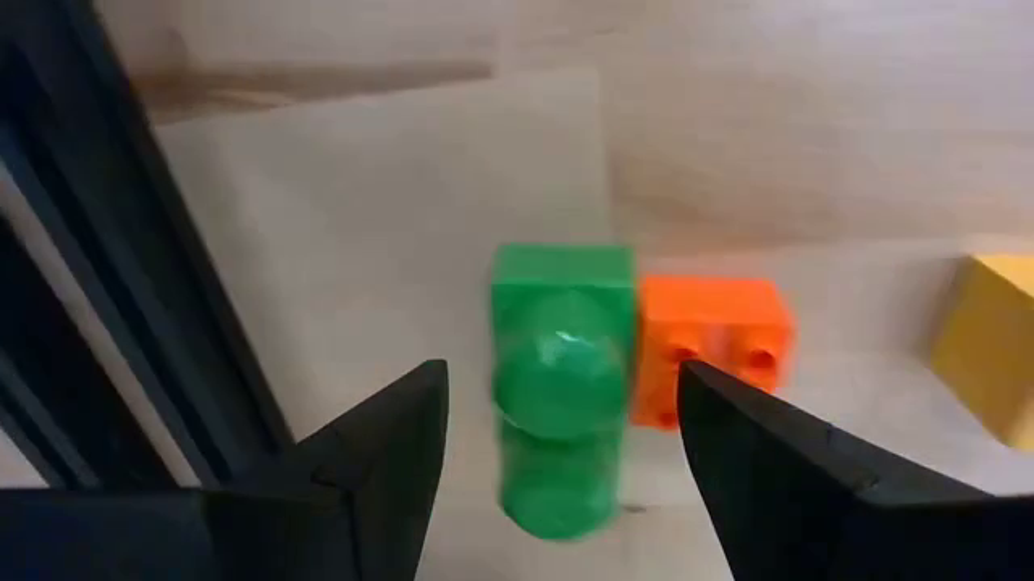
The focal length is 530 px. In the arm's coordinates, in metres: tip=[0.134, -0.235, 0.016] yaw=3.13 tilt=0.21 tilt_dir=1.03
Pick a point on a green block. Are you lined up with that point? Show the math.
Green block: at (559, 388)
Going straight down, the gripper lands at: (568, 386)
Offset right in the image ≈ -0.001 m
Offset up in the image ≈ 0.005 m
Image right, in the arm's axes = (cos(yaw), sin(yaw)) = (cos(3.13), sin(3.13)) = (-1.000, 0.012)
Image up, in the arm's axes = (-sin(yaw), cos(yaw)) = (-0.012, -1.000)
Move = offset right · image right + offset up · image up = -0.001 · (-1.000, 0.012) + 0.005 · (-0.012, -1.000) = (0.001, -0.005) m
Goal = tip + move = (0.134, -0.235) + (0.001, -0.005) = (0.135, -0.240) m
Length of the move = √(0.001² + (-0.005)²) = 0.005 m
Lined up (within 0.02 m)? 0.005 < 0.02, so yes
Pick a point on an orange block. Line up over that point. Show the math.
Orange block: at (711, 347)
Going straight down, the gripper lands at: (568, 386)
Offset right in the image ≈ 0.030 m
Offset up in the image ≈ 0.007 m
Image right, in the arm's axes = (cos(yaw), sin(yaw)) = (cos(3.13), sin(3.13)) = (-1.000, 0.012)
Image up, in the arm's axes = (-sin(yaw), cos(yaw)) = (-0.012, -1.000)
Move = offset right · image right + offset up · image up = 0.030 · (-1.000, 0.012) + 0.007 · (-0.012, -1.000) = (-0.030, -0.007) m
Goal = tip + move = (0.134, -0.235) + (-0.030, -0.007) = (0.104, -0.242) m
Length of the move = √((-0.030)² + (-0.007)²) = 0.031 m
Lined up already (within 0.02 m)? 0.031 ≥ 0.02, so no
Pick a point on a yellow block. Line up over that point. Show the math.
Yellow block: at (989, 342)
Going straight down, the gripper lands at: (568, 386)
Offset right in the image ≈ 0.091 m
Offset up in the image ≈ 0.005 m
Image right, in the arm's axes = (cos(yaw), sin(yaw)) = (cos(3.13), sin(3.13)) = (-1.000, 0.012)
Image up, in the arm's axes = (-sin(yaw), cos(yaw)) = (-0.012, -1.000)
Move = offset right · image right + offset up · image up = 0.091 · (-1.000, 0.012) + 0.005 · (-0.012, -1.000) = (-0.091, -0.004) m
Goal = tip + move = (0.134, -0.235) + (-0.091, -0.004) = (0.043, -0.239) m
Length of the move = √((-0.091)² + (-0.004)²) = 0.091 m
Lined up already (within 0.02 m)? 0.091 ≥ 0.02, so no
